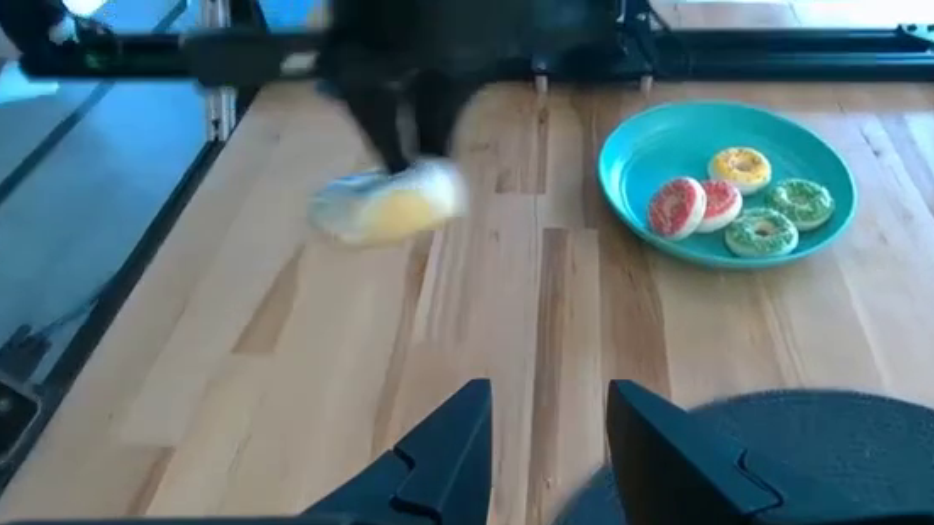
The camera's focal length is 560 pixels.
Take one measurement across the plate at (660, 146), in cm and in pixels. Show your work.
Real span ≈ 19.4 cm
Edge pixels: (602, 185), (853, 185)
Apparent span = 853 − 602 = 251 px
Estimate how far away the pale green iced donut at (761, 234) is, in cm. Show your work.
Real span ≈ 4.9 cm
Edge pixels: (726, 232), (797, 232)
Apparent span = 797 − 726 = 71 px
Distance = focal length × real span ÷ apparent span = 560 × 4.9 ÷ 71 = 38.6 cm
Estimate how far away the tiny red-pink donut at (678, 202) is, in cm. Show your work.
Real span ≈ 4.2 cm
Edge pixels: (648, 208), (706, 208)
Apparent span = 706 − 648 = 58 px
Distance = focal length × real span ÷ apparent span = 560 × 4.2 ÷ 58 = 40.6 cm
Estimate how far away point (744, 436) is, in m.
0.332
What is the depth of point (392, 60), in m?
0.245
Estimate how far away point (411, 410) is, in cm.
35.5
